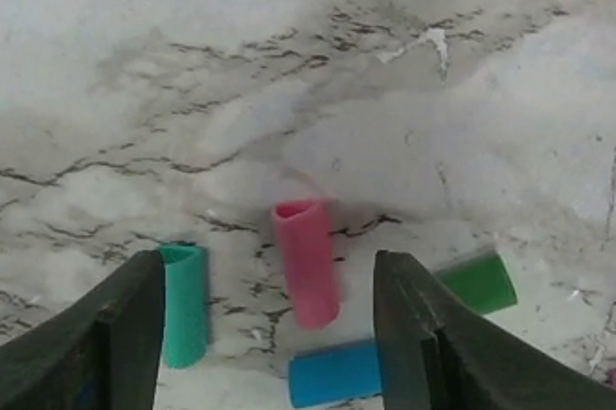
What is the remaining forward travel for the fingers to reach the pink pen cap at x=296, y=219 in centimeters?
2.2

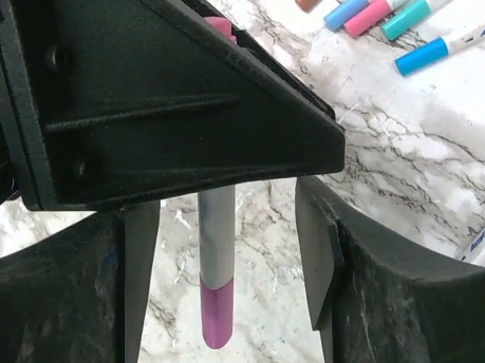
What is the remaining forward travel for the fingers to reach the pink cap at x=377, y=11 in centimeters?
15.2

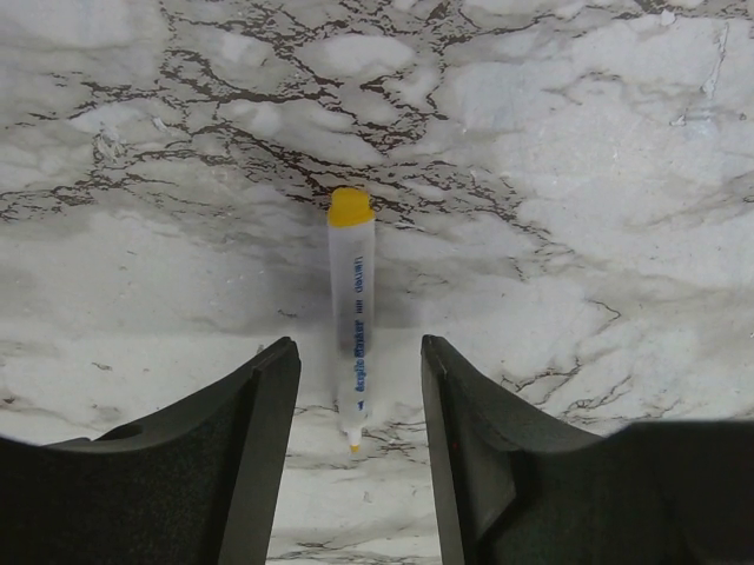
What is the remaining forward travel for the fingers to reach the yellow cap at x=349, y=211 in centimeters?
1.5

